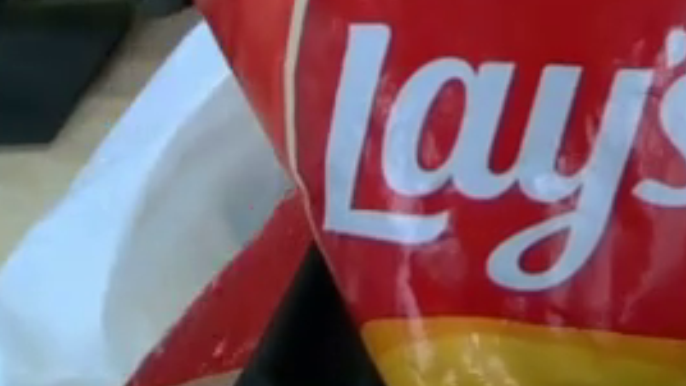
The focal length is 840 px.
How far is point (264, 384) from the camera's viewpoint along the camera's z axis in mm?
83

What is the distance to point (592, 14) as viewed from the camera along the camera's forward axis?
62 mm

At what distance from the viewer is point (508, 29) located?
2.51 inches

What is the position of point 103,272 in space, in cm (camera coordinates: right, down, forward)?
(-6.2, 2.1, 23.8)

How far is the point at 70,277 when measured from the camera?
23.9 cm

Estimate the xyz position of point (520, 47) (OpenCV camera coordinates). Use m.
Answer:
(0.014, -0.011, 0.064)

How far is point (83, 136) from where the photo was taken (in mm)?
534

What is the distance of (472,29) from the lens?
6.5 centimetres

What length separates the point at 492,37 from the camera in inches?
2.53

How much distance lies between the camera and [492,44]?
64mm

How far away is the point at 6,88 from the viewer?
22.53 inches
